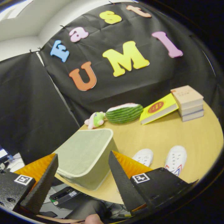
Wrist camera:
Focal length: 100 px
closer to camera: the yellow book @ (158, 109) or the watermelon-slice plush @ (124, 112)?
yellow book
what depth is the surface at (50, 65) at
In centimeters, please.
117.5
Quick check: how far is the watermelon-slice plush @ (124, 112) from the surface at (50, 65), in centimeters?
135.2
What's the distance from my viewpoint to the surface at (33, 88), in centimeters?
102.0
